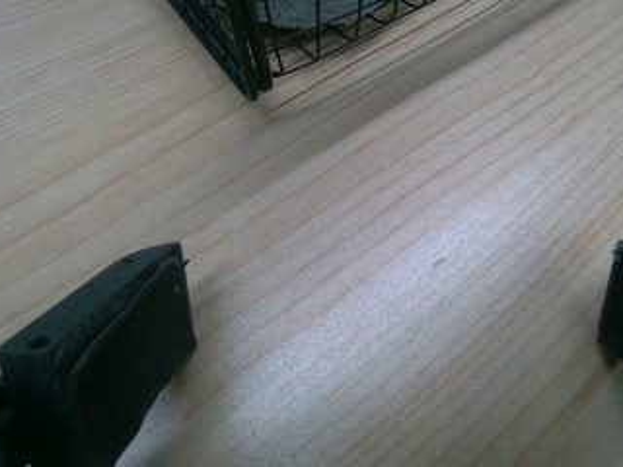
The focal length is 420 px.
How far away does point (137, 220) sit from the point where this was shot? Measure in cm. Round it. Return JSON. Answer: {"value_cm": 11}
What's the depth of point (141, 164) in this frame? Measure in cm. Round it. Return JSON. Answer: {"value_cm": 12}
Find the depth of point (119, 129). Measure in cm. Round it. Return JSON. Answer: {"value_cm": 13}
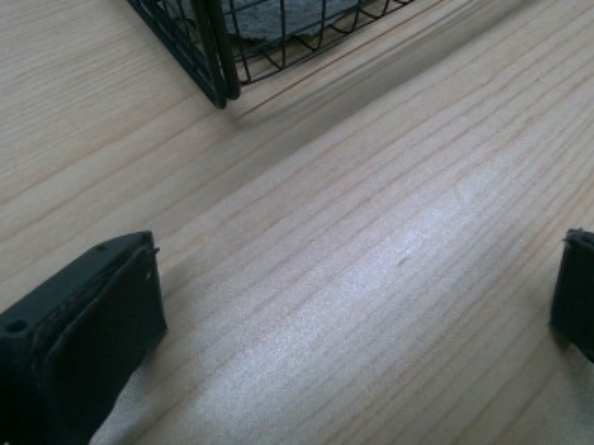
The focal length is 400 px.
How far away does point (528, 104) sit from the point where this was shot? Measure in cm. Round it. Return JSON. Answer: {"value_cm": 12}
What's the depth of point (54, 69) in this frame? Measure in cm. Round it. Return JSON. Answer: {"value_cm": 14}
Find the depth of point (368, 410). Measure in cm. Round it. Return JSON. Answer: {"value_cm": 9}
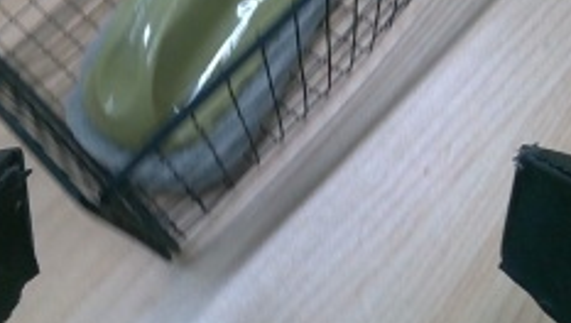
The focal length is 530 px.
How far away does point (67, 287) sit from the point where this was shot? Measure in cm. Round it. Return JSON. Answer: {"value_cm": 20}
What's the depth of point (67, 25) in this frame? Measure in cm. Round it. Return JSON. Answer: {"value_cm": 25}
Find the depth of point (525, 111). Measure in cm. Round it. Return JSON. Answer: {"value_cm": 21}
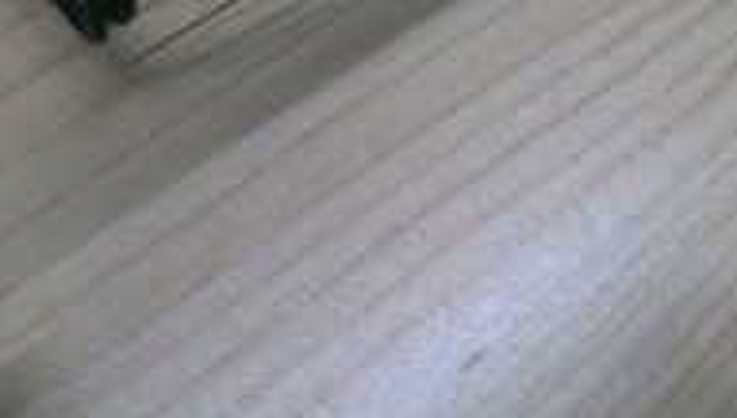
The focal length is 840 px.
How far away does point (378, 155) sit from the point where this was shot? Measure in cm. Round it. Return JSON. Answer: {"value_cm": 12}
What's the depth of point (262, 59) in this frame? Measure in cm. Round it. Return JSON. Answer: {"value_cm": 13}
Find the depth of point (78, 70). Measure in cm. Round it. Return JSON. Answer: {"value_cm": 12}
